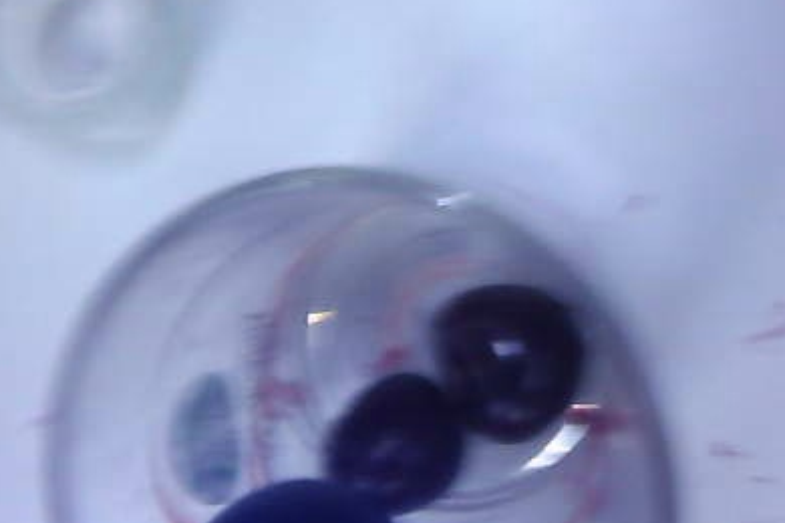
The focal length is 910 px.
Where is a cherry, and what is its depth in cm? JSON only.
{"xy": [506, 340], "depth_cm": 18.0}
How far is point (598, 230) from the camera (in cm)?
19.2
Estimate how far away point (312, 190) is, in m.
0.205
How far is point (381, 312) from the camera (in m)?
0.202
